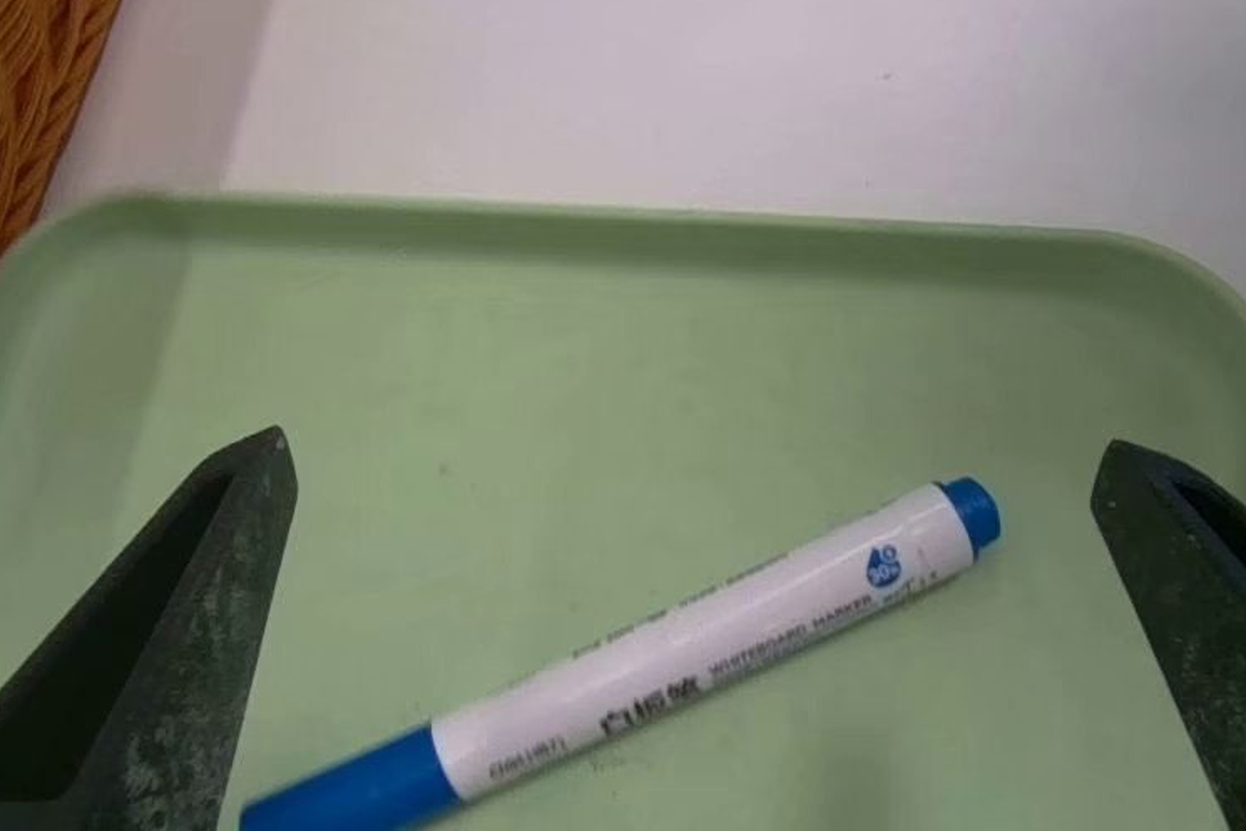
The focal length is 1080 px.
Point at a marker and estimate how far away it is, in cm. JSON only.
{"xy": [621, 683], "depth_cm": 18.7}
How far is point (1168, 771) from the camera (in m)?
0.18
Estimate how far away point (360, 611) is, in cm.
21.4
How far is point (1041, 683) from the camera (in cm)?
19.0
